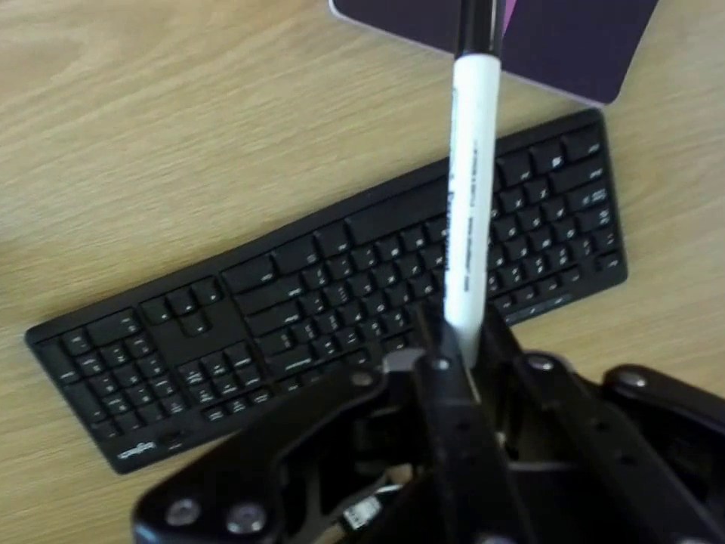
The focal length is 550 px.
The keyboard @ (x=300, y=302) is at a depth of 40.6 centimeters.
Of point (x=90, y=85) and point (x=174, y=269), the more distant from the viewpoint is point (x=174, y=269).
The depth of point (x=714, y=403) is 11.2 centimeters.
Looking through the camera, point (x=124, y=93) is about 34.7 centimeters away.
